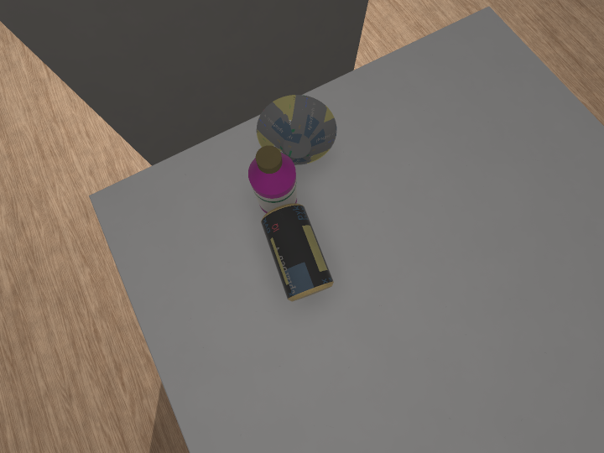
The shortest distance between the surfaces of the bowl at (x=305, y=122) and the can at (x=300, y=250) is 5.8 centimetres.
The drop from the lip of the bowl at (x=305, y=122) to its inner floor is 4.9 centimetres.
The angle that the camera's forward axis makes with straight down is 16°.
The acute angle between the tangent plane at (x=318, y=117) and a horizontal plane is 54°.
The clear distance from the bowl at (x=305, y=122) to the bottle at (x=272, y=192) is 0.6 centimetres.
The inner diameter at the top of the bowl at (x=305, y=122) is 11.8 centimetres.
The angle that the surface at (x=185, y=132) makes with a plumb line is 0°.
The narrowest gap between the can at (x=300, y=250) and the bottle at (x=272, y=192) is 0.5 centimetres.
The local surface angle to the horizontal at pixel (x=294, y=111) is 53°.
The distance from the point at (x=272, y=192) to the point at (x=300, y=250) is 8.2 centimetres.
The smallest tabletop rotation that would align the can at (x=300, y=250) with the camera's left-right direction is 70°.
